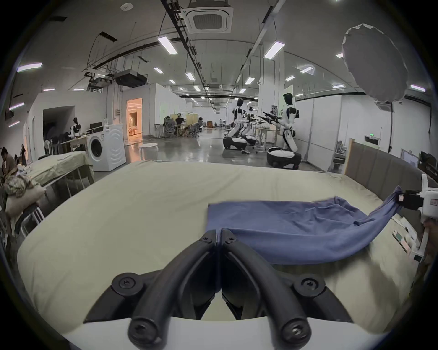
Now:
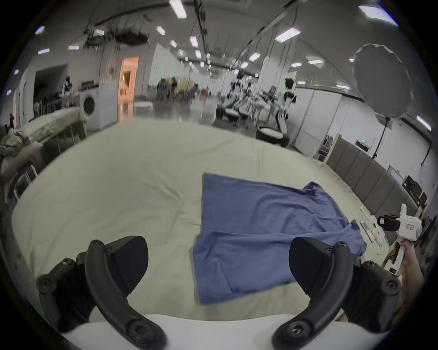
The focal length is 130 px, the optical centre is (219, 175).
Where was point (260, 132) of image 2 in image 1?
[270, 155]
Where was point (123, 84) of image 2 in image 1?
[132, 124]
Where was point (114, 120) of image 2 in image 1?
[123, 162]
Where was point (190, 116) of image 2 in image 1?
[199, 149]
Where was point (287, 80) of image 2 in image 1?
[285, 96]
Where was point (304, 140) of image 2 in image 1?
[316, 152]
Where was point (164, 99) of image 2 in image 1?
[172, 136]
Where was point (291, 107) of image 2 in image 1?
[296, 122]
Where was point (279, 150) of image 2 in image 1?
[294, 175]
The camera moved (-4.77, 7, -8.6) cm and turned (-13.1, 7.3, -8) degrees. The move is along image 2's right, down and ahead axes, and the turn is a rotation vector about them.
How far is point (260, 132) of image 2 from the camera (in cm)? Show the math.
In image 1: (270, 155)
Lens distortion: small
Corrected for the turn = (270, 155) rotated by (13.1, -7.3, 8) degrees = (258, 131)
Disparity in x = 258 − 260 = -2 px, too small to triangulate
Depth by eye ≈ 256.9 cm
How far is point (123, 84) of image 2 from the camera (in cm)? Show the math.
In image 1: (132, 124)
Lens distortion: too large to triangulate
Depth by eye ≈ 466.0 cm
